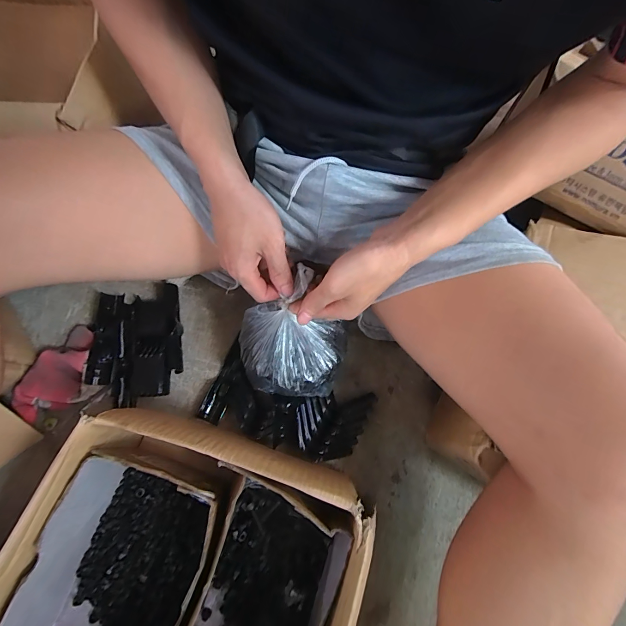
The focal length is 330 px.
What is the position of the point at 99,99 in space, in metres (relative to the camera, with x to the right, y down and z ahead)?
(-0.240, -0.239, 0.371)

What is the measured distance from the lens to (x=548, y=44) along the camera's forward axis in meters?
0.195

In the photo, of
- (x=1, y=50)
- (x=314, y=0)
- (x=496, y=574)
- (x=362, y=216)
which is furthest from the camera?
(x=1, y=50)

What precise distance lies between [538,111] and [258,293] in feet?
1.008

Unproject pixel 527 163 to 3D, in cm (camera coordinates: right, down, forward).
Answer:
(18.0, -12.5, 27.8)

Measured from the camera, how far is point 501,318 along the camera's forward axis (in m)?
0.306

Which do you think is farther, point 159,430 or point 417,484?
point 417,484

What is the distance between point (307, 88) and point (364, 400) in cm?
35.7

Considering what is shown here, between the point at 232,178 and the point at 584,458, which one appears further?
the point at 232,178

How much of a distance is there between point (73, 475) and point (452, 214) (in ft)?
1.421

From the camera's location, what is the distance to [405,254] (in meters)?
0.295

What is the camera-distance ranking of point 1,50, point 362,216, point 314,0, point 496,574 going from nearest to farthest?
point 314,0 < point 496,574 < point 362,216 < point 1,50

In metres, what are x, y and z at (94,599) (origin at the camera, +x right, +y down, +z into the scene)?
(-0.243, 0.319, 0.369)

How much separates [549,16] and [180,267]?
0.369 meters

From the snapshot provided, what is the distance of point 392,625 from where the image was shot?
383 mm

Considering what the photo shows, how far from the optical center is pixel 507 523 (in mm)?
285

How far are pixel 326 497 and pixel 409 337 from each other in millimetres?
179

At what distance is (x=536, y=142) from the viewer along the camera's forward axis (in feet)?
0.911

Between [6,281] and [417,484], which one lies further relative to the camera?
[417,484]

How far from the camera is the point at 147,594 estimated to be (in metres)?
0.369

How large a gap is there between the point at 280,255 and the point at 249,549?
0.332 m

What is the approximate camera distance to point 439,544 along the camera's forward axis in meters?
0.408

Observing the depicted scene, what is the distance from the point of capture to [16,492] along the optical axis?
41.6cm
